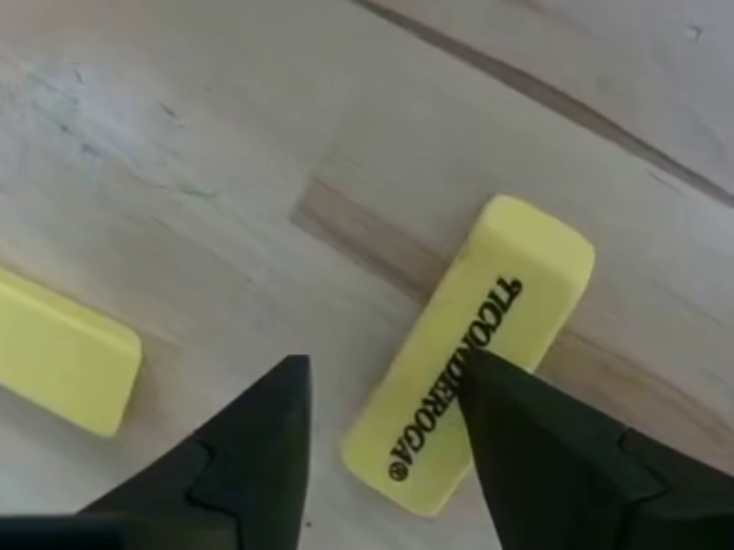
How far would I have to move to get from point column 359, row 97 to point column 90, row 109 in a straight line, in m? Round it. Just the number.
0.06

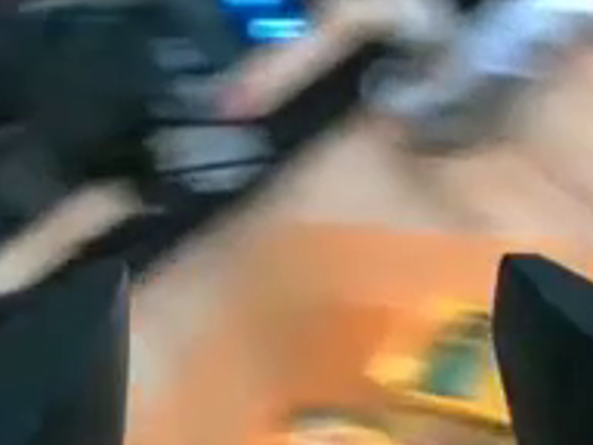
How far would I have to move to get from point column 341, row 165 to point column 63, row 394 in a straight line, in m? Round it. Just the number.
0.69

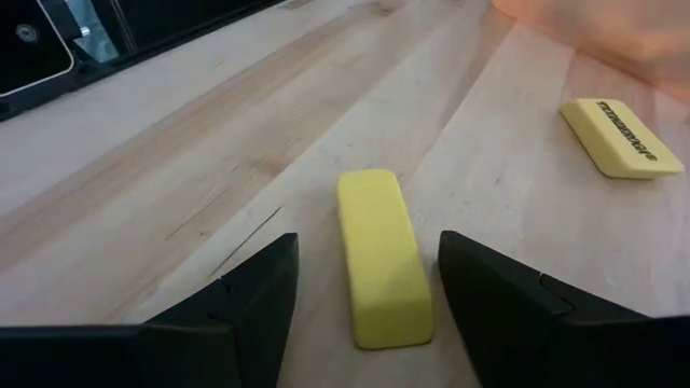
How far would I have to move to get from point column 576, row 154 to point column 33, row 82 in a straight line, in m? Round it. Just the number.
0.26

